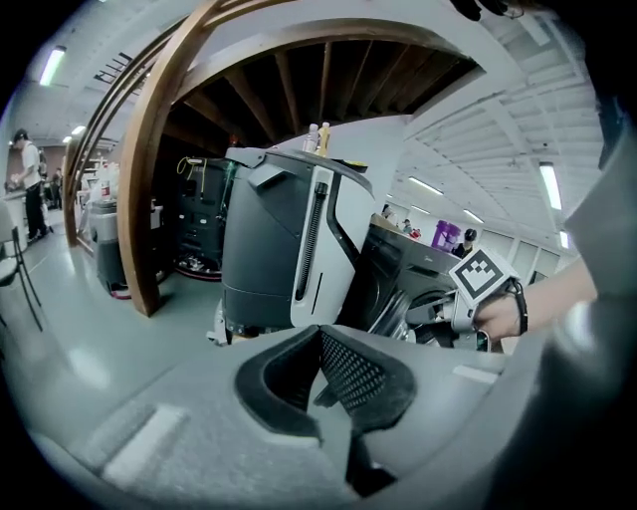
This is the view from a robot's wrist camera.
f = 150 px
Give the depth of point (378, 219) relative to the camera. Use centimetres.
150.1
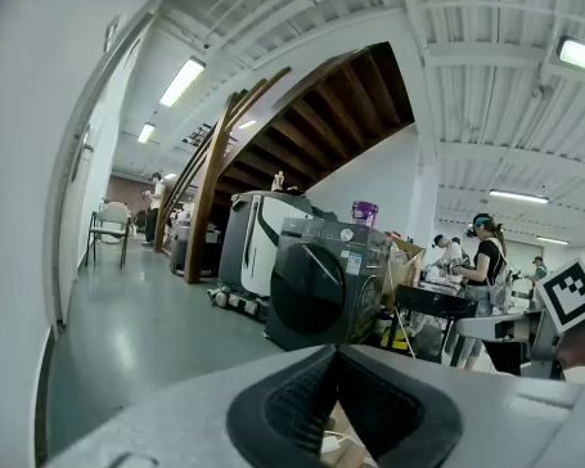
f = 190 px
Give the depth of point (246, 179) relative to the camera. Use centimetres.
250.5
